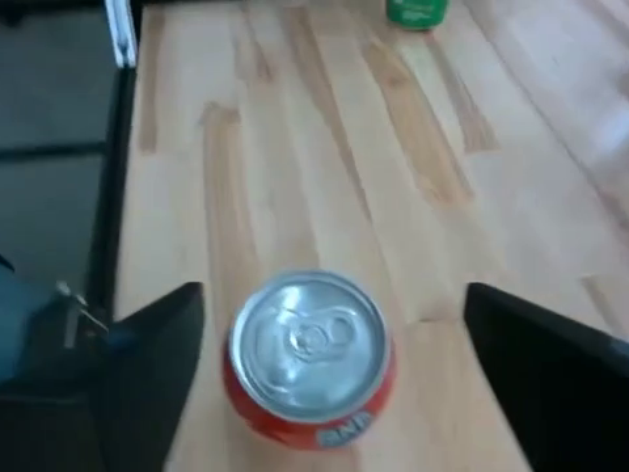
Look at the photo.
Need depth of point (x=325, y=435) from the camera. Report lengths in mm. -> 138 mm.
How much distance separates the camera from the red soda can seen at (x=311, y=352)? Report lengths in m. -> 0.145 m.
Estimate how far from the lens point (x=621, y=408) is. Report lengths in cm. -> 6.2 cm.
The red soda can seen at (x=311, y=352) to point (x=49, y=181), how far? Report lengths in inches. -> 11.9 in.
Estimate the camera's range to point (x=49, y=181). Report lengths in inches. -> 13.4 in.
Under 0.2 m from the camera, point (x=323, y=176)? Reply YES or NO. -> NO.
